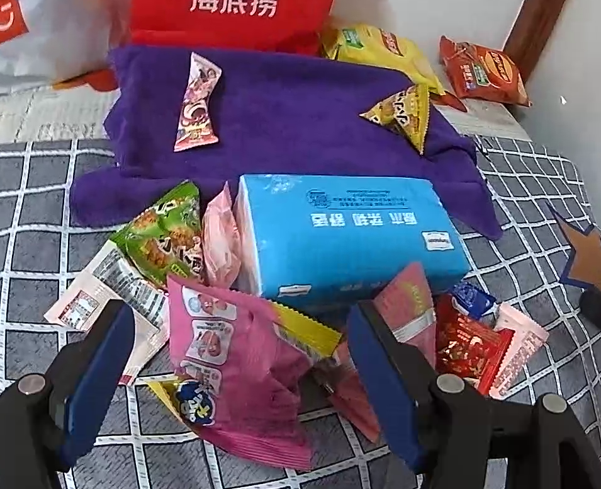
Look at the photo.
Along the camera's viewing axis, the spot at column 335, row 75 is 17.0 in out.
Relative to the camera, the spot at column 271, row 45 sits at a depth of 15.9 in.
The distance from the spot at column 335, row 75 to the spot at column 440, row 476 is 17.6 in.
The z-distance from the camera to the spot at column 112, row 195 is 9.5 in.
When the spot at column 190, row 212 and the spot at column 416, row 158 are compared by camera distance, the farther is the spot at column 416, row 158.
